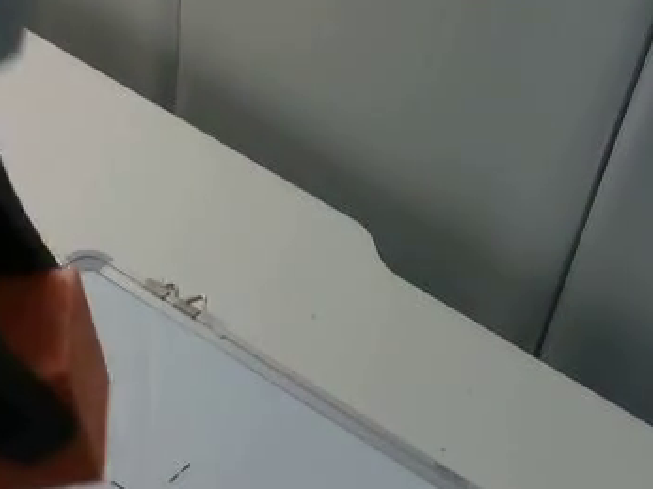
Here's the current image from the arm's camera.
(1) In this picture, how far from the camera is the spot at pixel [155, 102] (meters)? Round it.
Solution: around 1.03 m
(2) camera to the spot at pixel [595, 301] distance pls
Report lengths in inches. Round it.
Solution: around 32 in
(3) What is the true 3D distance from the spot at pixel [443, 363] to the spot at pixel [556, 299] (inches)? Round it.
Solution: around 5 in
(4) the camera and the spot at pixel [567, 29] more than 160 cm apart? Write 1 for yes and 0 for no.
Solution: 0
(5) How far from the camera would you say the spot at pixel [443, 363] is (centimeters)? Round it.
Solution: around 76 cm
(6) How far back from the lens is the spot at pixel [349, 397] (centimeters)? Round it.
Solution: around 72 cm
